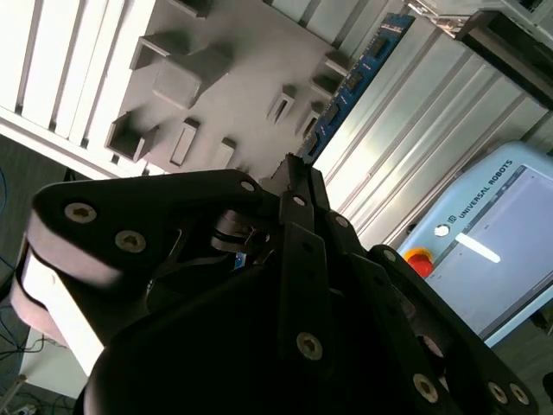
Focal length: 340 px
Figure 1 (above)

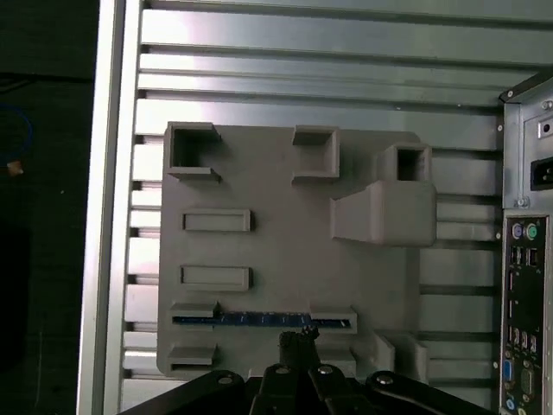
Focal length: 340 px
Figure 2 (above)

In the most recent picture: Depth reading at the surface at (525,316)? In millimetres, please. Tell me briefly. 256 millimeters or so.
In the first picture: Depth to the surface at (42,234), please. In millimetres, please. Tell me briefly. Looks like 69 millimeters.
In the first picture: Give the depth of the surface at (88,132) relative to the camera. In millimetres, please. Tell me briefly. 409 millimeters or so.
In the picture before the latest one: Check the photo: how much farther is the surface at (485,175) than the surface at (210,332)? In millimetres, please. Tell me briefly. 300 millimeters.
